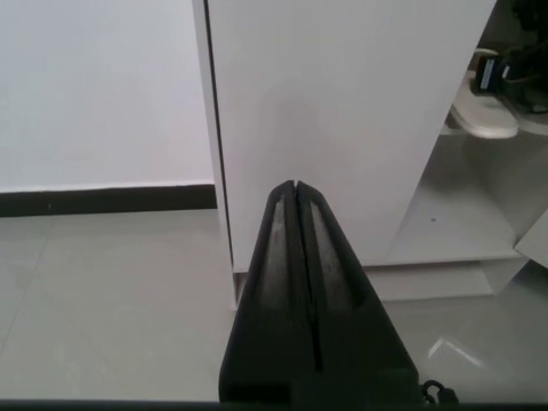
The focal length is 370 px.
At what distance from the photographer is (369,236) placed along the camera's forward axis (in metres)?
0.445

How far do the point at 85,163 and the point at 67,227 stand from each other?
13.5cm

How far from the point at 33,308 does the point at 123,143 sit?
288 mm

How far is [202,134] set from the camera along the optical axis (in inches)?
22.15

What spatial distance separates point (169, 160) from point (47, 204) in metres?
0.230

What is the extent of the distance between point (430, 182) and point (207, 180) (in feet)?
1.174

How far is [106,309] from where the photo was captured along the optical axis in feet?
1.813

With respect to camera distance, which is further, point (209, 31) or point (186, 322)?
point (186, 322)

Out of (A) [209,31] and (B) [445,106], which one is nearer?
(A) [209,31]

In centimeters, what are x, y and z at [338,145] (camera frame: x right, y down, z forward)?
(5.7, -5.4, 33.7)

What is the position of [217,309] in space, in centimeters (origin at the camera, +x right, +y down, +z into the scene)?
(-8.8, 15.9, 56.2)

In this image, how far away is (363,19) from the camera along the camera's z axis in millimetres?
259

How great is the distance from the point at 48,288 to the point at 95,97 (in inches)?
12.08

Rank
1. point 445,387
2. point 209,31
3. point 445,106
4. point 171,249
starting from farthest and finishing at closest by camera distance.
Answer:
point 171,249, point 445,387, point 445,106, point 209,31

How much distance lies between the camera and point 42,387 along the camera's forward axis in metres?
0.481

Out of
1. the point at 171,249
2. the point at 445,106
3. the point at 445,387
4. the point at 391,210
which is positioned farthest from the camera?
the point at 171,249

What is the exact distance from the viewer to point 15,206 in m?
0.610

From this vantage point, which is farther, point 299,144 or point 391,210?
point 391,210

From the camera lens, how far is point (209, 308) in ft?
1.841

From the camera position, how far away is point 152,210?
648 mm

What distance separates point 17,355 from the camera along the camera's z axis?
50.7cm

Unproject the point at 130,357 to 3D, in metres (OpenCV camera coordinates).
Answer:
(-0.202, 0.214, 0.511)

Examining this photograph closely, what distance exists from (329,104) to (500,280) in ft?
1.524
